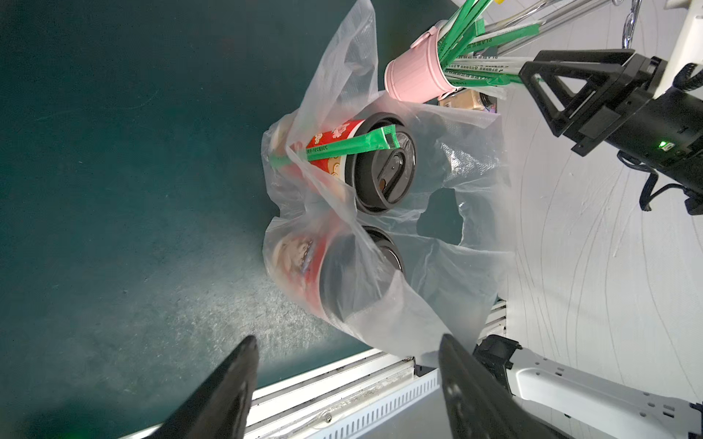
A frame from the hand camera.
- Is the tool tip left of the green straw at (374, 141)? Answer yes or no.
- yes
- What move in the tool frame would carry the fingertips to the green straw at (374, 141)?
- 1.8 cm right; 5.3 cm up; 11.2 cm forward
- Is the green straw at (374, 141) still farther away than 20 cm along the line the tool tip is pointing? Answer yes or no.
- no
